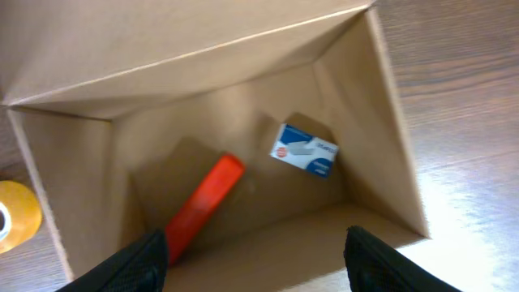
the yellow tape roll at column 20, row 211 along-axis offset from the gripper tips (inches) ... 3.6
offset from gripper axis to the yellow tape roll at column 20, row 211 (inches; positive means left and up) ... (7.5, -2.6)
